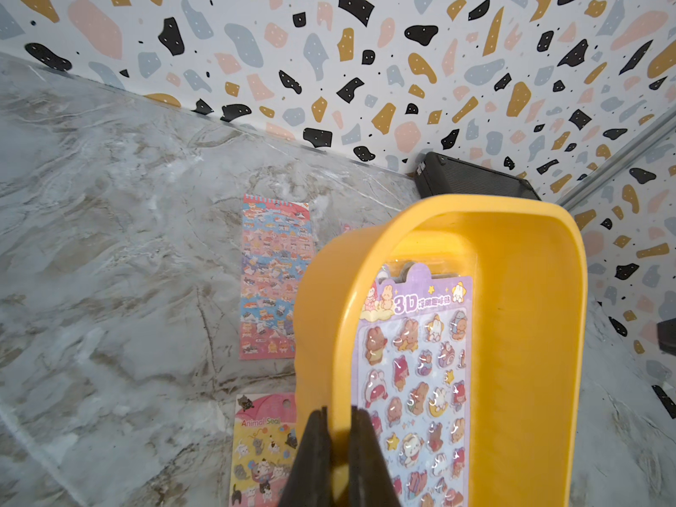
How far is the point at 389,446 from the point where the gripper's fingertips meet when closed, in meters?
0.07

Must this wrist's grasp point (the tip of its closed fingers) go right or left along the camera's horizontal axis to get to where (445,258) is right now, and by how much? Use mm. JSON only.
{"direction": "right", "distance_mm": 66}

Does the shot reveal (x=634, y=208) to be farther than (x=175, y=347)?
Yes

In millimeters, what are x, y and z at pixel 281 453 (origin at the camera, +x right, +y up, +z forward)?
(-50, -165, 244)

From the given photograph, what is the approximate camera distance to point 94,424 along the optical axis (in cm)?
21.2

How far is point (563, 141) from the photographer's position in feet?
2.00

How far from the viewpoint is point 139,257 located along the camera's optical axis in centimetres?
29.5

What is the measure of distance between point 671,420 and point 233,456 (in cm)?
71.5

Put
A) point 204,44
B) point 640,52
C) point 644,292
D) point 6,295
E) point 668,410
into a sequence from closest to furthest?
1. point 6,295
2. point 204,44
3. point 640,52
4. point 668,410
5. point 644,292

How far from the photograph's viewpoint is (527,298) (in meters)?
0.17

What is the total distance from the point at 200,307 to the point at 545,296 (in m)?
0.29

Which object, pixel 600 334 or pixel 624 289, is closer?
pixel 600 334

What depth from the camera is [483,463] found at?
0.620 feet

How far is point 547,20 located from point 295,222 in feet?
1.56

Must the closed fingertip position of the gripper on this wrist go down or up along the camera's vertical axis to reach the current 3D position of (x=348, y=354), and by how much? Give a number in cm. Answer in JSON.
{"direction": "up", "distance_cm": 2.8}

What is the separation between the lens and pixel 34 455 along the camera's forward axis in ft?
0.63

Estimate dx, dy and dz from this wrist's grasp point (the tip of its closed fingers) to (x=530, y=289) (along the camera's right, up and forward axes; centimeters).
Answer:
(11.0, 3.4, 7.0)

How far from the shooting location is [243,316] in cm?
30.0

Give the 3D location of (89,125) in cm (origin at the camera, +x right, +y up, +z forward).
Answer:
(-31.1, 15.0, 36.5)

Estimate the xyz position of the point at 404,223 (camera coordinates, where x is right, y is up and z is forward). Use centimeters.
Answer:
(2.1, 0.9, 8.8)

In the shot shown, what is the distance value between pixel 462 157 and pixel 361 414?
0.63 m

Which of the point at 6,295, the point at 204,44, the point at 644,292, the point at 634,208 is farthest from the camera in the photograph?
the point at 634,208

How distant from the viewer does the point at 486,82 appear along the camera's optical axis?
1.633 ft

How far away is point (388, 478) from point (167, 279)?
0.969 ft

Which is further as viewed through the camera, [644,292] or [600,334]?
[644,292]

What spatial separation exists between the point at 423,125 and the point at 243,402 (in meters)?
0.52

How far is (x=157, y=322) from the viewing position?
10.54 inches
